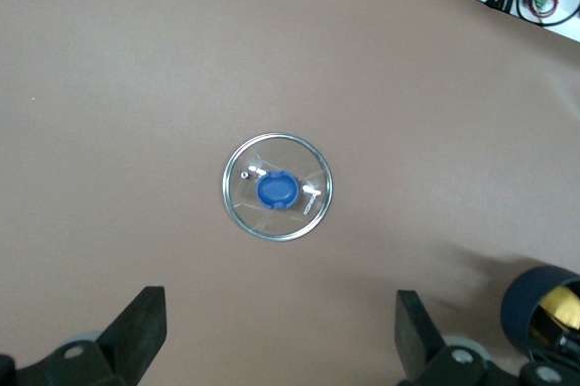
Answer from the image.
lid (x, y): [277, 187]
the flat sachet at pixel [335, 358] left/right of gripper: flat sachet not found
